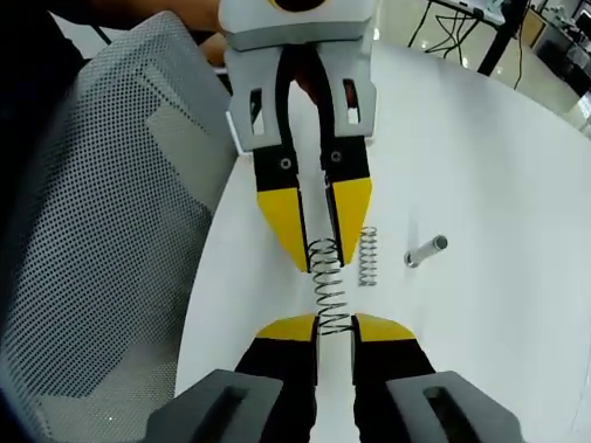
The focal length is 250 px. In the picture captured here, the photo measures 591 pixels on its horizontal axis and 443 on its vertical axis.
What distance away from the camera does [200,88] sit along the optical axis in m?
0.215

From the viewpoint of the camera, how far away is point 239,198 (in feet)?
0.800

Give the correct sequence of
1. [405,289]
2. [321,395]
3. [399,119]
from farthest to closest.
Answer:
[399,119] → [405,289] → [321,395]

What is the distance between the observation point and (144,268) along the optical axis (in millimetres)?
204

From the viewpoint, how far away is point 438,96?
0.970 feet

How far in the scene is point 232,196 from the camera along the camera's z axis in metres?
0.245

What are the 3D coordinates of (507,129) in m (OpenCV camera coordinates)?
(0.339, -0.149, 0.272)

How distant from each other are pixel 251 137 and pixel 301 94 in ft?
0.730

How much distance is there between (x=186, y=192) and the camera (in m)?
0.246

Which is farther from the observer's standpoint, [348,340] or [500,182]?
[500,182]

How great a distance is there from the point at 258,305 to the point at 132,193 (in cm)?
14.7

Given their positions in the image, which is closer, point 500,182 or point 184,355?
point 184,355

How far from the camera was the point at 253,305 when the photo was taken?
0.667 ft

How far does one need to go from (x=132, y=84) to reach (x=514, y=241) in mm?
422

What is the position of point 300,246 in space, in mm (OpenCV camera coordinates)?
(2, 12, 124)

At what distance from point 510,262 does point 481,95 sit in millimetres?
304

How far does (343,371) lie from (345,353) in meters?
0.016

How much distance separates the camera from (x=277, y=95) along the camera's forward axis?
0.117 m

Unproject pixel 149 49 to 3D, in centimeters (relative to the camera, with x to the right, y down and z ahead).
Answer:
(-13.5, -14.5, 15.0)

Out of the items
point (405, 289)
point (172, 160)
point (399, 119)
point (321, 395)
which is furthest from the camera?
point (399, 119)

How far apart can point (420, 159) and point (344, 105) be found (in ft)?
0.590

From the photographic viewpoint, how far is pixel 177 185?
0.233 m

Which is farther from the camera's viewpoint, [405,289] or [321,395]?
[405,289]
